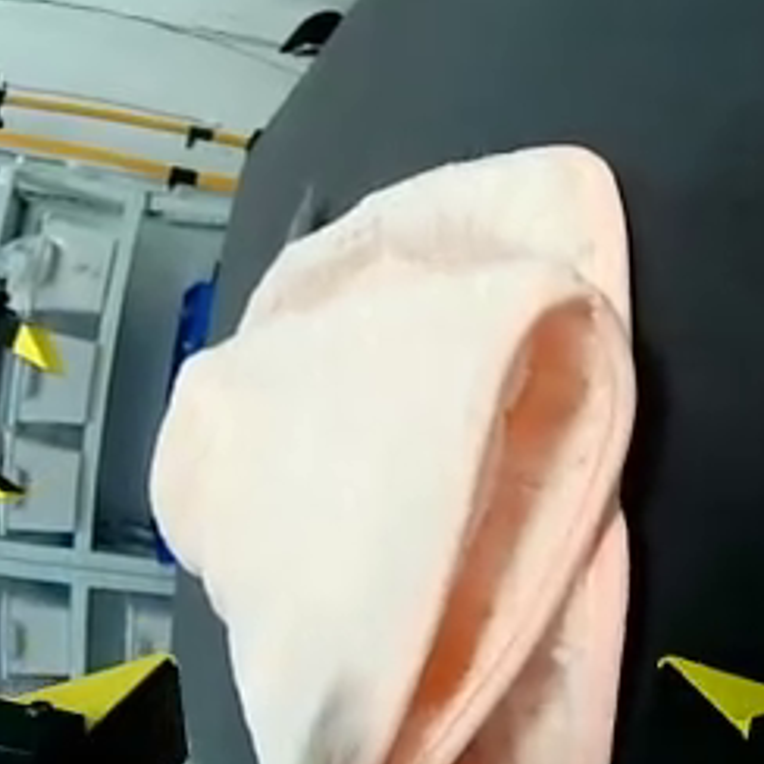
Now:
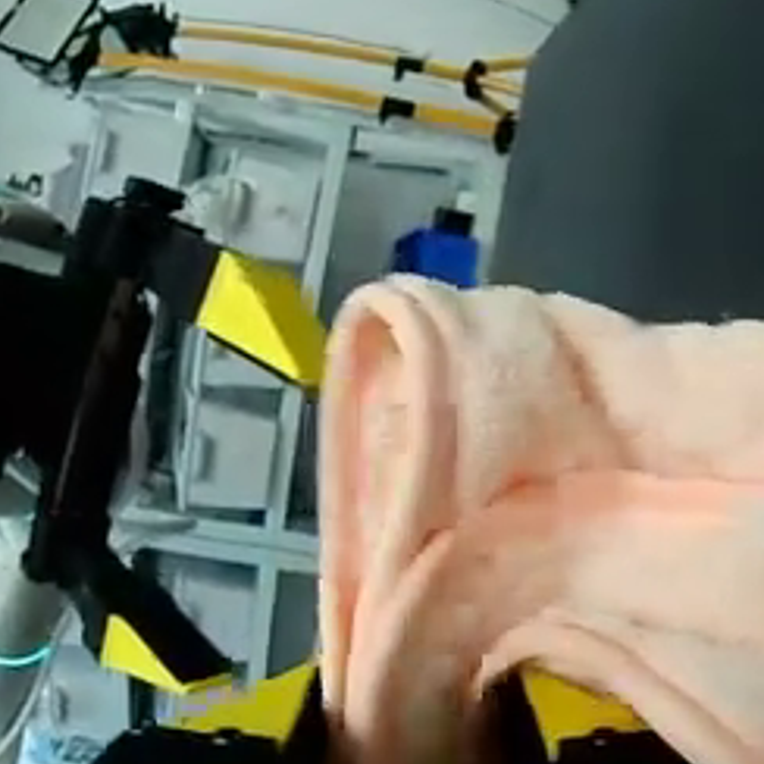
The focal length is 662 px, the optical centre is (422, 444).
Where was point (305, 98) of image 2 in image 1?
[107, 167]
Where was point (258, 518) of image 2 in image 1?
[68, 540]
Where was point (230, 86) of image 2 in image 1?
[45, 156]
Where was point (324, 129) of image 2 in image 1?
[123, 193]
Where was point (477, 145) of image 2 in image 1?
hidden
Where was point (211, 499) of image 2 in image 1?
[27, 524]
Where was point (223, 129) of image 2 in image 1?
[39, 191]
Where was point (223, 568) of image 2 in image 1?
[41, 587]
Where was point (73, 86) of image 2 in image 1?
out of view
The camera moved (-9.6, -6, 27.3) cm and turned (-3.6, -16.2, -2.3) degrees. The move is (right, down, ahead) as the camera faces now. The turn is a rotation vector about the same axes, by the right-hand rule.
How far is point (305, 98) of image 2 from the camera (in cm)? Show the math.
In image 1: (107, 167)
Lens distortion: too large to triangulate
Depth by eye ≈ 151.7 cm
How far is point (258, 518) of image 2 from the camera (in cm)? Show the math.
In image 1: (68, 540)
Lens distortion: too large to triangulate
Depth by eye ≈ 173.8 cm
